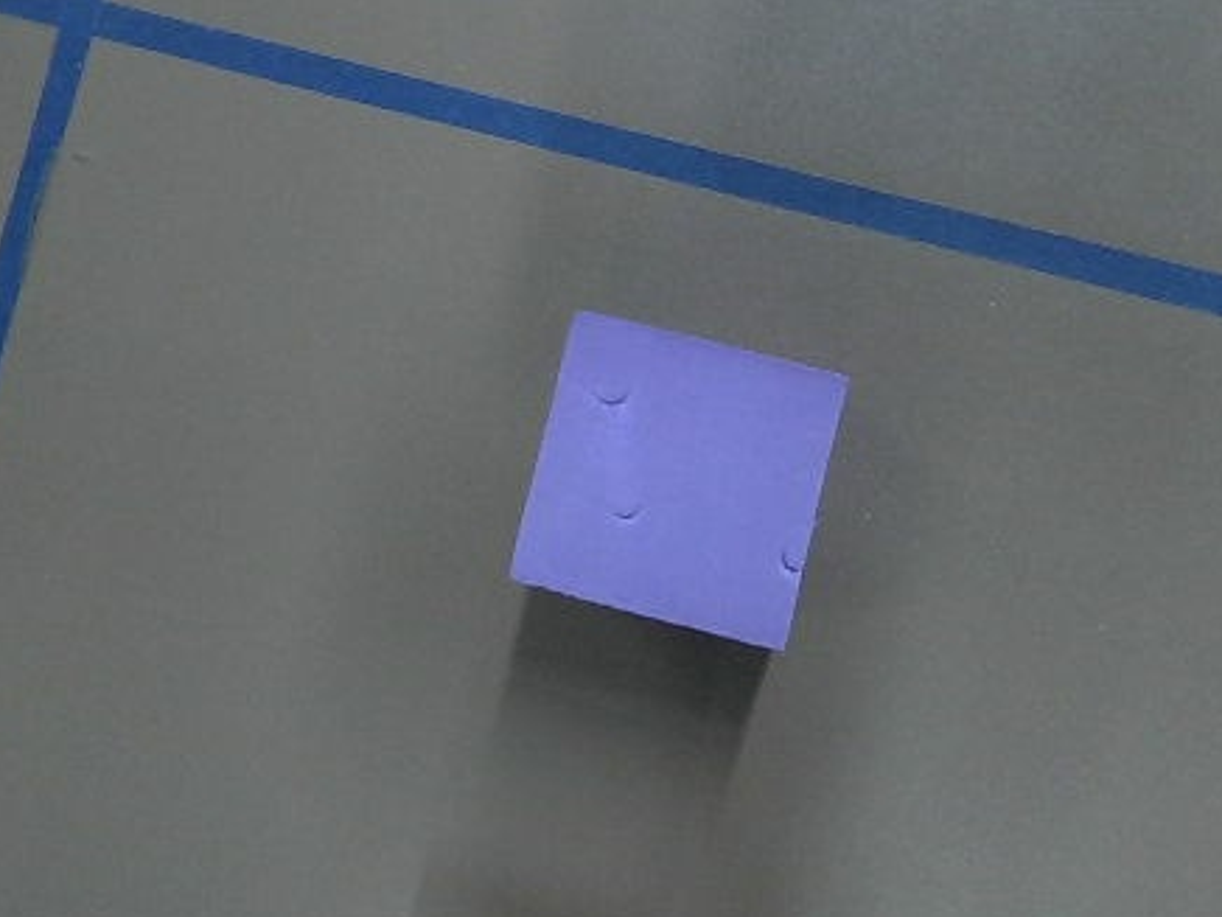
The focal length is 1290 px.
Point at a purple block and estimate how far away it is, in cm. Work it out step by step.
Location: (671, 503)
Edges: (541, 444), (815, 513)
Size in the image = sqrt((815 - 541)^2 + (513 - 444)^2) = 283 px
Physical size ≈ 6.0 cm
Depth = focal length * physical size / size in the image = 1290 * 6.0 / 283 = 27.3 cm
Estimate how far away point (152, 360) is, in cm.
35.2
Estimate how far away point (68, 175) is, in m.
0.356
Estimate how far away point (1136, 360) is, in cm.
32.4
